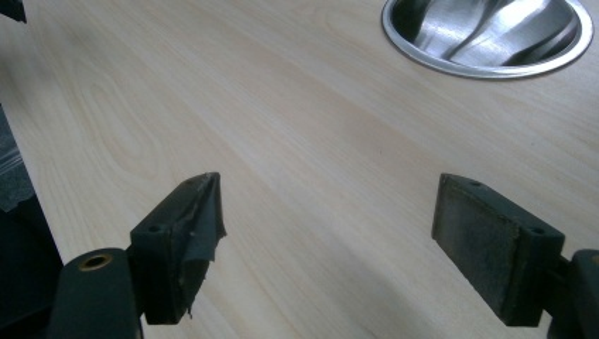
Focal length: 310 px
(1) Estimate depth: the spot at x=349, y=192. In meters, please. Just the number.
Solution: 0.17
(2) Is the distance from the camera to the spot at x=329, y=195 smaller than the distance from the camera to the spot at x=140, y=165? (yes/no)
Solution: Yes
(3) Give the depth of the spot at x=551, y=58 relative to the camera. In meters, please. Just the number.
Solution: 0.20
(4) Based on this photo, what's the distance between the spot at x=425, y=262 and the spot at x=551, y=58 in meters? Just the number.
Solution: 0.17
(5) I need to know which is nearer the camera, the spot at x=425, y=262 or the spot at x=397, y=61.
Solution: spot at x=425, y=262
(6) How far does the camera sit from the spot at x=181, y=120 in meters? Just the number.
Solution: 0.21
(7) Calculate the distance from the spot at x=181, y=120 to the spot at x=397, y=61. In meters, please. Just the number.
Solution: 0.16
